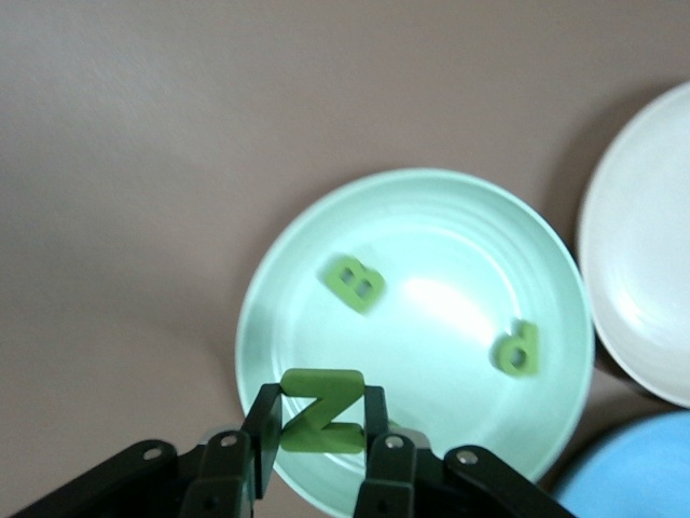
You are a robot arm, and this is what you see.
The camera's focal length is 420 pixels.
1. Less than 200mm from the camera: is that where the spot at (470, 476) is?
yes
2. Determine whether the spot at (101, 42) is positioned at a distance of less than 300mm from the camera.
yes
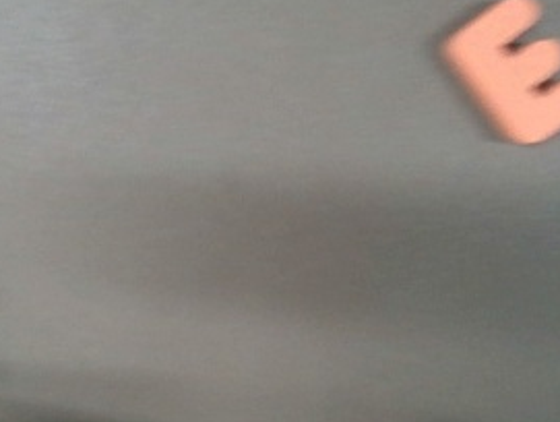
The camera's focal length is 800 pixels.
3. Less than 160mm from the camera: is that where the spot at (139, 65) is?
no
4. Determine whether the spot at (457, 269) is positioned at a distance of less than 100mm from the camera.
no
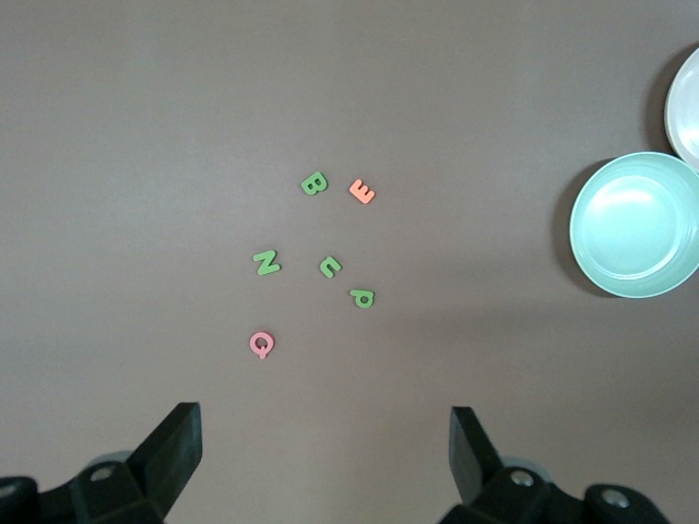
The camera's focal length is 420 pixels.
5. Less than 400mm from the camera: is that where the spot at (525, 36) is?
no
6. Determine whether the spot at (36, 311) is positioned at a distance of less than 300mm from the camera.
no
